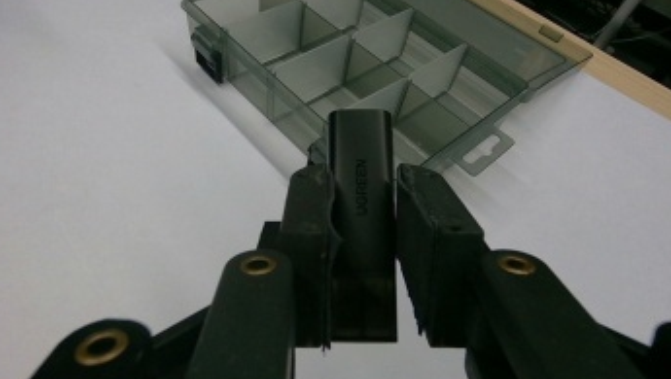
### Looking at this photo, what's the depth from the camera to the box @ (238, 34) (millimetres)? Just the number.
265

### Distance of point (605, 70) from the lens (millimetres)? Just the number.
407

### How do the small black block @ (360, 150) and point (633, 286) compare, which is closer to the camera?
small black block @ (360, 150)

